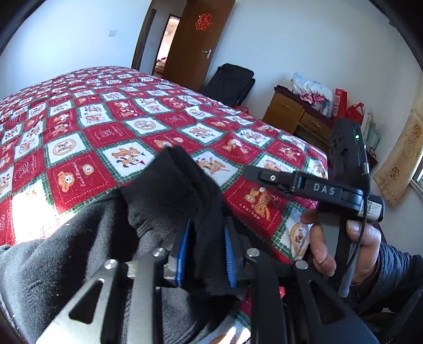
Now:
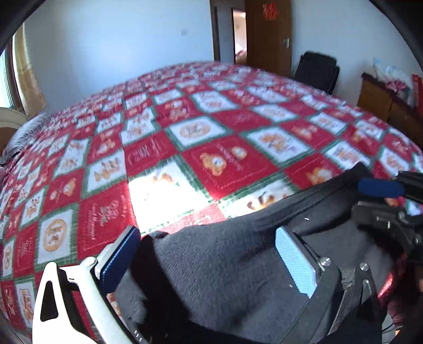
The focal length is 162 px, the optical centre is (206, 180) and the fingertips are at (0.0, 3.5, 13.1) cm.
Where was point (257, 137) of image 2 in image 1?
[111, 152]
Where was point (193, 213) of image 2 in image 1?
[44, 225]
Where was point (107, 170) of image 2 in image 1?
[1, 186]
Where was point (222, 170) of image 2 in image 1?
[69, 187]
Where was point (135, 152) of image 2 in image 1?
[20, 169]
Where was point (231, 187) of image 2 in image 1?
[72, 202]
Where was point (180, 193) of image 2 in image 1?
[39, 208]
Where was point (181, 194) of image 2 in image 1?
[39, 209]
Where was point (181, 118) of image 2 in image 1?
[60, 134]
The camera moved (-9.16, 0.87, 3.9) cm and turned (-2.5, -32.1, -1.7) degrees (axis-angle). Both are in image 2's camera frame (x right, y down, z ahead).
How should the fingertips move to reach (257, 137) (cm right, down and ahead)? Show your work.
In image 1: (111, 152)
Lens distortion: too large to triangulate
Depth ~ 24.7 cm
Right of the camera ~ 8.3 cm
Down from the camera ~ -7.0 cm
From the fingertips = (right, down, depth) - fingertips = (8.3, -7.0, 24.7) - (0.0, 3.5, 13.1) = (8.3, -10.5, 11.6) cm
Is that point where the fingertips would close? no
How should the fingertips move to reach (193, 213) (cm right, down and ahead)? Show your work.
In image 1: (44, 225)
Lens distortion: too large to triangulate
Depth ~ 16.2 cm
Right of the camera = (x - centre x) * depth / focal length = (193 - 206) * 16.2 / 162 = -1.3 cm
Down from the camera = (y - centre y) * depth / focal length = (213 - 180) * 16.2 / 162 = 3.3 cm
From the fingertips = (right, down, depth) - fingertips = (-1.3, 3.3, 16.2) - (0.0, 3.5, 13.1) = (-1.3, -0.2, 3.1) cm
Is that point where the fingertips would close? no
